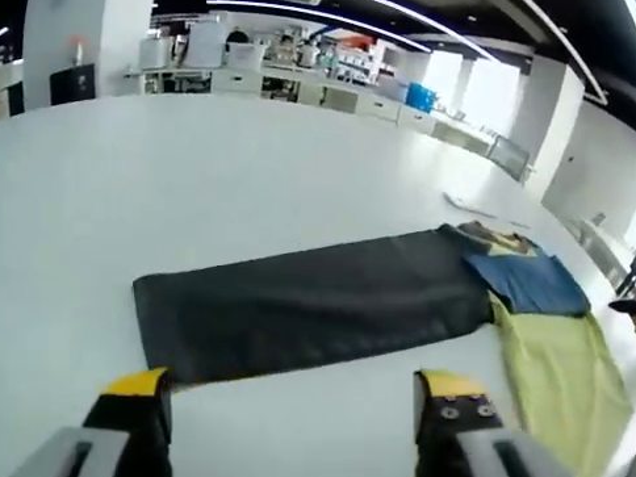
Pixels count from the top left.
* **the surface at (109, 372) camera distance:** 0.116 metres.
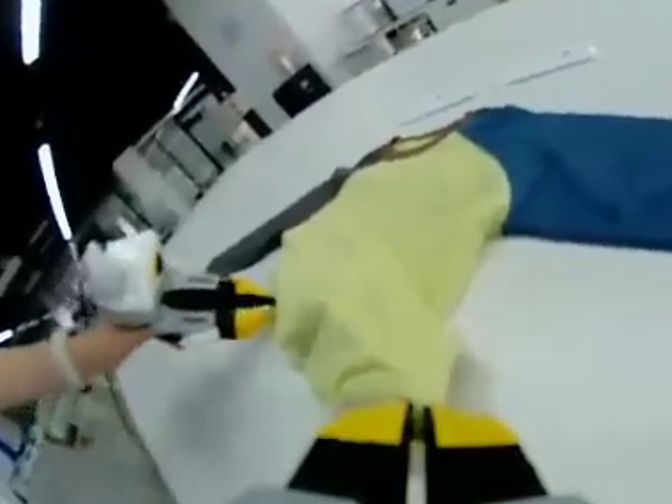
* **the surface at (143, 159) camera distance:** 5.253 metres.
